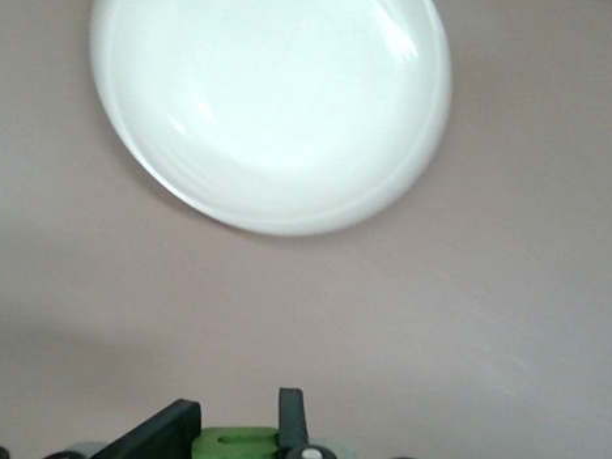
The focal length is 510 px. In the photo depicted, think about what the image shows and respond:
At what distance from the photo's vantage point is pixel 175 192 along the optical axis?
26.2 centimetres

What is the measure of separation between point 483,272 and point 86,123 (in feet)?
0.836

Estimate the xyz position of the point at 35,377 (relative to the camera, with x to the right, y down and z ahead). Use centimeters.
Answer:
(-14.7, 8.1, 26.2)

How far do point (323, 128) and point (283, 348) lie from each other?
0.132m

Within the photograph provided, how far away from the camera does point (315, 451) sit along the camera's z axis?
118 millimetres

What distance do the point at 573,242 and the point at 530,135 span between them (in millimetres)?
75

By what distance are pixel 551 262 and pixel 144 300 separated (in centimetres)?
25.4

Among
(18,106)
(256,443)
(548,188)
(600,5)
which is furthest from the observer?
(600,5)

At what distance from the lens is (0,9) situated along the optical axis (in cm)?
28.0

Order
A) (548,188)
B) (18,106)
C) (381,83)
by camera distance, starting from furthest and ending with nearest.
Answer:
1. (548,188)
2. (381,83)
3. (18,106)

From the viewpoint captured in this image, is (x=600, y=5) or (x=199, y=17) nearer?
(x=199, y=17)

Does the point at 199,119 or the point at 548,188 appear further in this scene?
the point at 548,188

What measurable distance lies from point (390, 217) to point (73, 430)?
219 mm

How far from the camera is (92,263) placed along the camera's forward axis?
0.275 meters

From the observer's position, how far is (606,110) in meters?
0.354

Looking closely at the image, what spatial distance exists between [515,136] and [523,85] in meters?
0.035

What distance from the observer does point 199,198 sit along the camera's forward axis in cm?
27.0

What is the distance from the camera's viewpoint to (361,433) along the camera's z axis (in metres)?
0.297

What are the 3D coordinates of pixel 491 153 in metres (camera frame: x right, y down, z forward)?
(0.117, -0.048, 0.334)

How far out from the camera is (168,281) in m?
0.283

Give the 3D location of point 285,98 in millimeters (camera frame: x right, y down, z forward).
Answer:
(-13, -77, 302)

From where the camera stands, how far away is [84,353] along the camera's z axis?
269 mm

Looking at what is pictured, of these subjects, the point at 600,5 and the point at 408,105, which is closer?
the point at 408,105
